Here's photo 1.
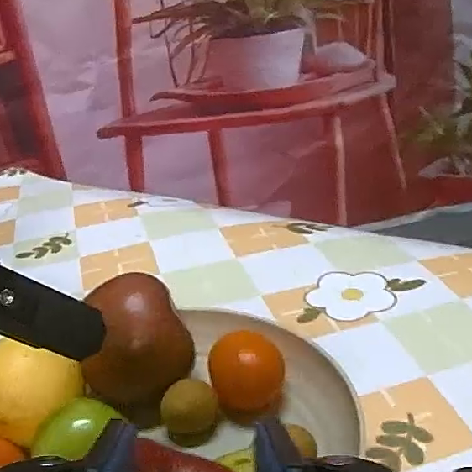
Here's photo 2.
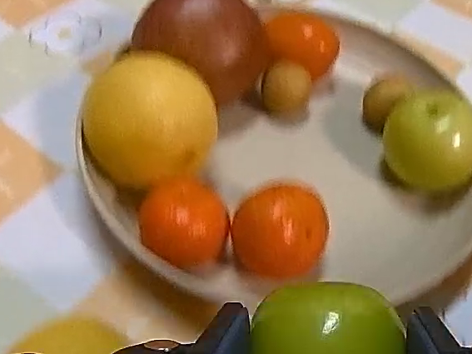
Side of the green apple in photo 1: left.
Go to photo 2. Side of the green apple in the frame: right.
